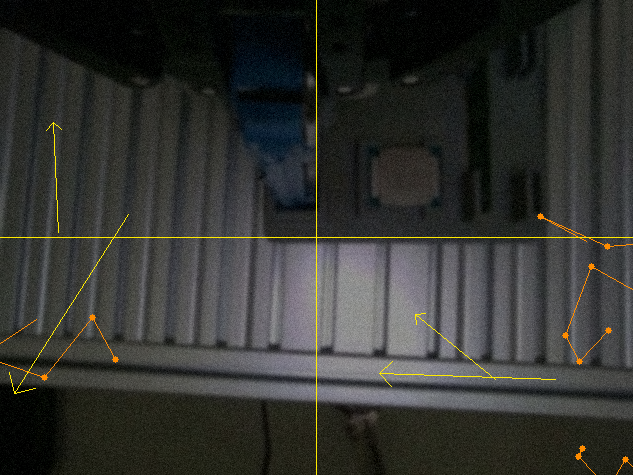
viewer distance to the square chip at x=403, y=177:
273 mm
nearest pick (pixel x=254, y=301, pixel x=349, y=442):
pixel x=254, y=301
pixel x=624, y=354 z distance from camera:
281 mm
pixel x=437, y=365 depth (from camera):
283 mm
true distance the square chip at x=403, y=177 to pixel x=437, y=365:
138 mm
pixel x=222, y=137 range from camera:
303 mm
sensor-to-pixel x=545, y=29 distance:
296 mm
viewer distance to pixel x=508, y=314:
286 mm
